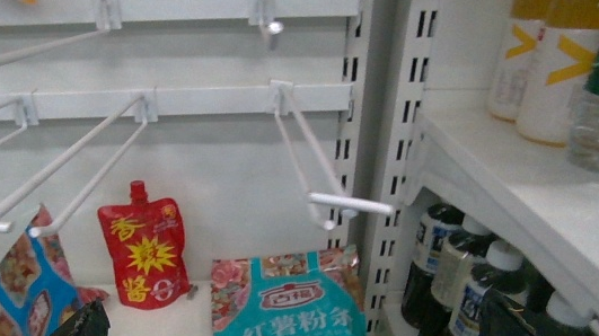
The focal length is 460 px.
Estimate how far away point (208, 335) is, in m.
0.550
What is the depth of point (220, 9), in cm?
44.4
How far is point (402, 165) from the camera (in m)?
0.574
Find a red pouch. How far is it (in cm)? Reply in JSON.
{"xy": [142, 230], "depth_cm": 54.9}
